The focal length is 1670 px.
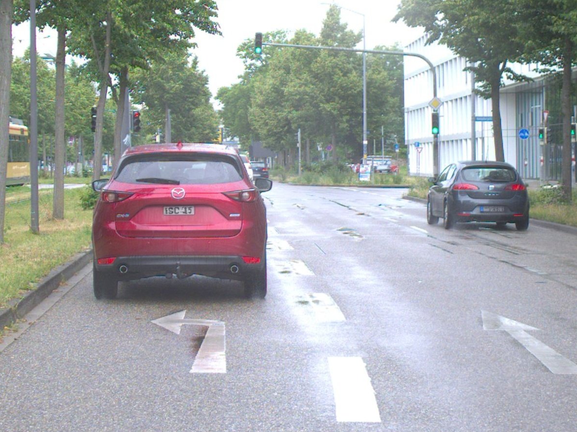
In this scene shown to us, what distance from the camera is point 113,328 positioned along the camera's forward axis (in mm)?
15011

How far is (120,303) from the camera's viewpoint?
1703 cm

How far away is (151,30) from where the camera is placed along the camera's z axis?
52.0m

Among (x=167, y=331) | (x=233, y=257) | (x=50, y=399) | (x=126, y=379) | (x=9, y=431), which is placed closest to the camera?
(x=9, y=431)

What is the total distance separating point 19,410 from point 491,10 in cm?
4336

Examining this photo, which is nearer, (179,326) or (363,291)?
(179,326)

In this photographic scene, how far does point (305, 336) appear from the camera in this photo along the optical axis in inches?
562

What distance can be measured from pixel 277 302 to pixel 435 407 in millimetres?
6869

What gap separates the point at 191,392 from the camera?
10.8 m

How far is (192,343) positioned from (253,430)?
165 inches

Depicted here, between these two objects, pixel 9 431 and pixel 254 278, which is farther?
pixel 254 278

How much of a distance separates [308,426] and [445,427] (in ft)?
2.61

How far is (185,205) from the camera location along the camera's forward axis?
1650 centimetres

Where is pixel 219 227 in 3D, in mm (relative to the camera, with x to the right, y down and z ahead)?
(-689, 113, 16576)

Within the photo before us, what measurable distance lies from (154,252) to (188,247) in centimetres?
35

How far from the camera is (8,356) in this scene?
12.8m

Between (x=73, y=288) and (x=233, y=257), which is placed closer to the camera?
(x=233, y=257)

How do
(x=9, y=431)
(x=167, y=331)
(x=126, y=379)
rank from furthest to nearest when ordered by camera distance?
(x=167, y=331) > (x=126, y=379) > (x=9, y=431)

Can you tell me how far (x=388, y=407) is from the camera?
10309 mm

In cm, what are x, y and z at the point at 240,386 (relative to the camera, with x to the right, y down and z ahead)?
(-32, 114, 1127)

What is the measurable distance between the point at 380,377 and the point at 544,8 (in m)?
33.8

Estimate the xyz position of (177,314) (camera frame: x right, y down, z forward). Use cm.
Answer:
(-108, 96, 1622)

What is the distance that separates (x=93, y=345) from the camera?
13.7m
